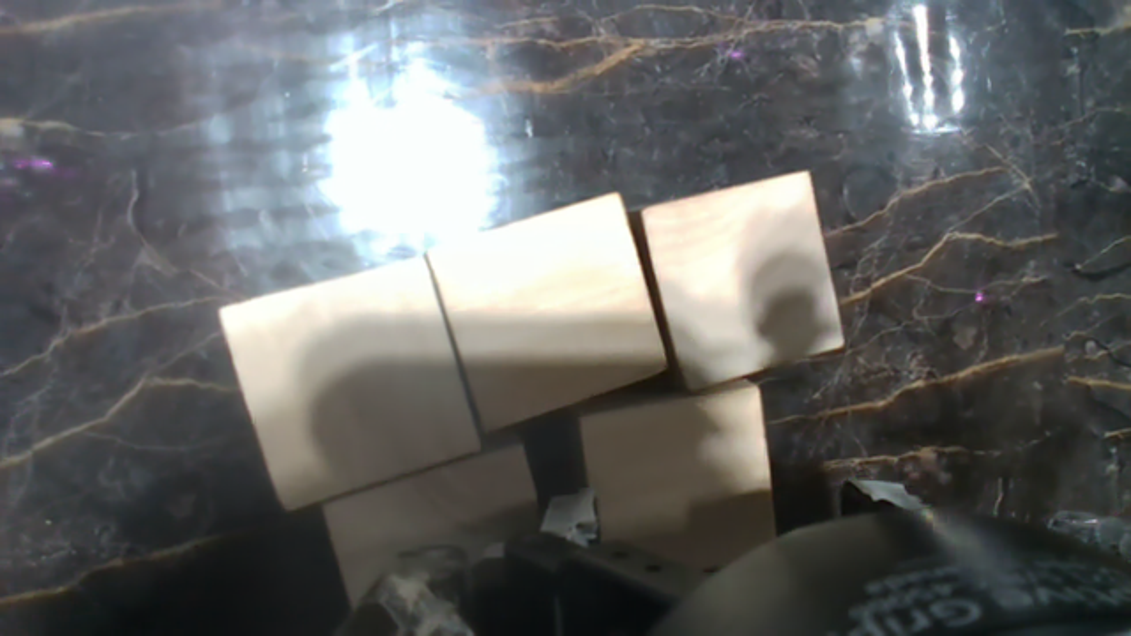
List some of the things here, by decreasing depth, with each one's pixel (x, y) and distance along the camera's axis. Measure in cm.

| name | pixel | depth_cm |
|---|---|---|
| light wooden block | [681, 479] | 20.9 |
| light wooden block | [744, 281] | 20.7 |
| light wooden block | [548, 311] | 19.7 |
| light wooden block | [470, 504] | 19.7 |
| light wooden block | [352, 382] | 18.9 |

